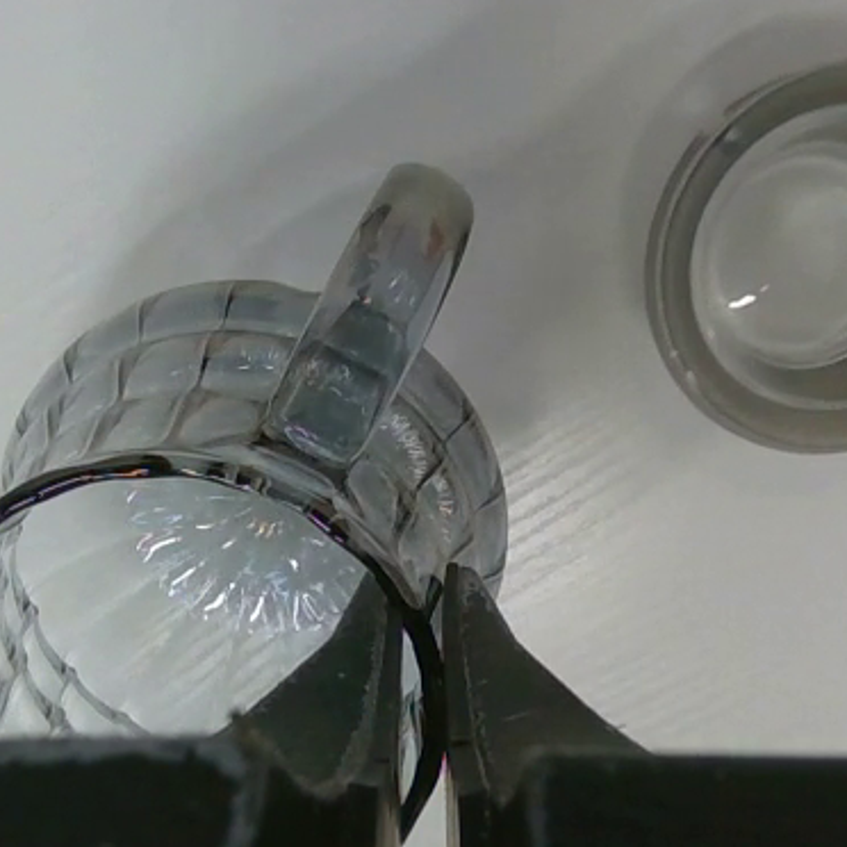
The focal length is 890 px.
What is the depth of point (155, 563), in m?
0.155
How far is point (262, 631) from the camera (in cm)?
15.9
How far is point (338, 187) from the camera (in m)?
0.208
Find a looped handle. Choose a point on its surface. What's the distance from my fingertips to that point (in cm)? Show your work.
Where the fingertips would meet: at (426, 584), depth ~ 14.9 cm
Looped handle: at (374, 313), depth ~ 12.9 cm
Ahead = object depth - fingertip depth = 12.9 - 14.9 = -2.0 cm
Right of the fingertips ~ -0.7 cm
Down from the fingertips ~ -4.1 cm
Straight-line distance = sqrt(ahead**2 + right**2 + down**2) = sqrt((-2.0)**2 + (-0.7)**2 + (-4.1)**2) = 4.6 cm
